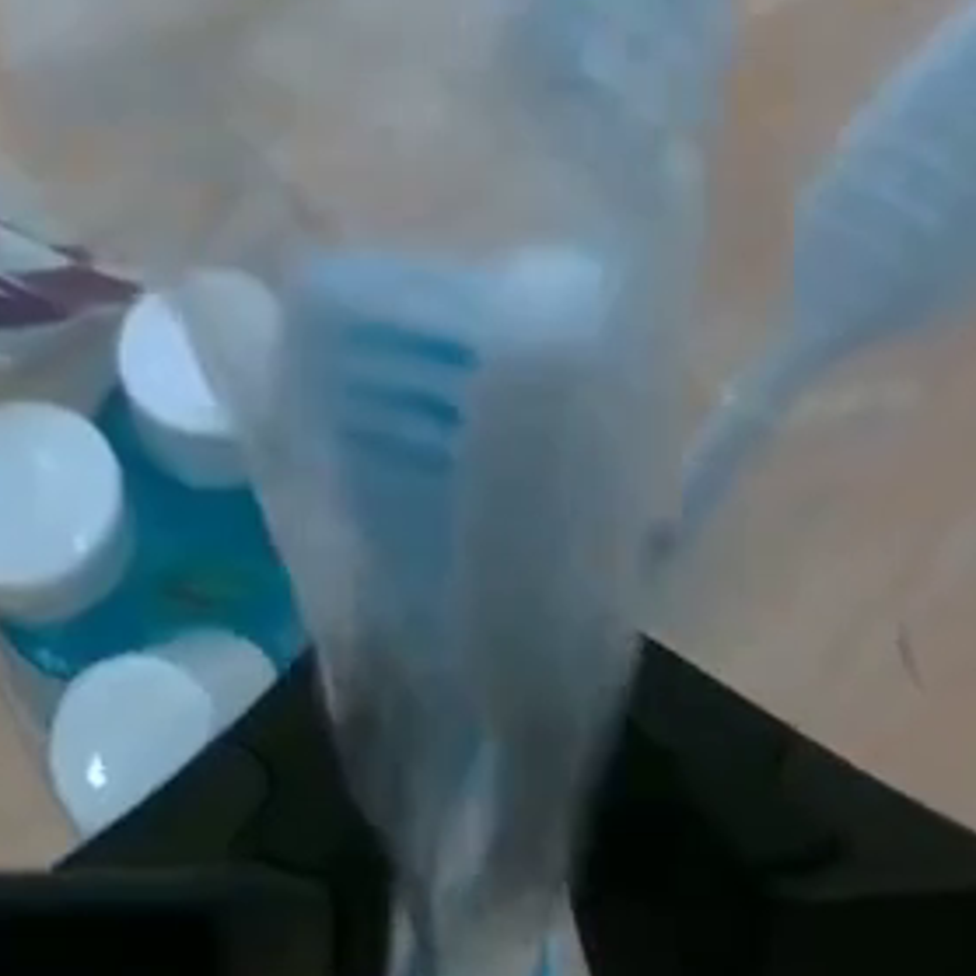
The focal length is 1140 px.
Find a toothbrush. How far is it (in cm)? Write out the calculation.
Location: (932, 190)
Edges: (821, 171), (968, 300)
Span in the image = sqrt((968 - 821)**2 + (300 - 171)**2) = 196 px
Actual span ~ 4.5 cm
Distance = focal length * actual span / span in the image = 1140 * 4.5 / 196 = 26.2 cm
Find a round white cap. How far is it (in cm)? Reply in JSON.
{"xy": [22, 519], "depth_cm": 12.6}
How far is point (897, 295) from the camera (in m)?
0.260
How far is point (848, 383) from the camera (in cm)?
25.2
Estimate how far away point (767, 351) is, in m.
0.254
